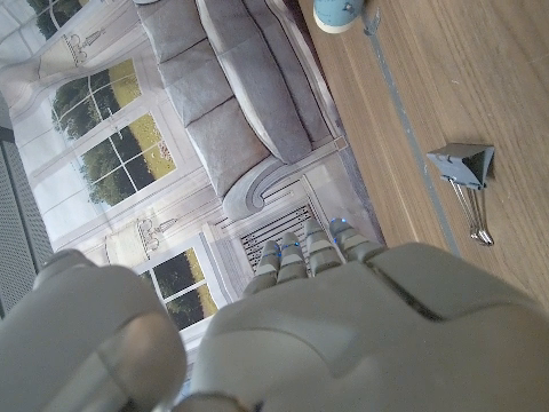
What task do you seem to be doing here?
Possibly reaching for a binder clip
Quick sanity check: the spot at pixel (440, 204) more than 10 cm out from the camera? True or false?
True.
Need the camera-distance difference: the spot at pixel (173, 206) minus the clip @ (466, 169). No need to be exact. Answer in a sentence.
Subtracting the depth of the clip @ (466, 169) from that of the spot at pixel (173, 206) gives 43 cm.
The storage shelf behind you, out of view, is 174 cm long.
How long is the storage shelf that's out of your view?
174 cm
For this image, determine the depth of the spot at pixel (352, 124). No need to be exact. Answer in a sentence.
Seen from the camera, the spot at pixel (352, 124) lies at a depth of 57 cm.
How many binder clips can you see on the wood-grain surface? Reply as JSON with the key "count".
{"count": 1}
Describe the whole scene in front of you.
My grey robotic hand reaches over a wood-grain surface, where a binder clip lies on the right and part of a light blue object shows at the top edge. On the left is a printed backdrop picturing a room with a grey sofa, windows and wall lamps. The view is tilted, so the printed room appears rotated.
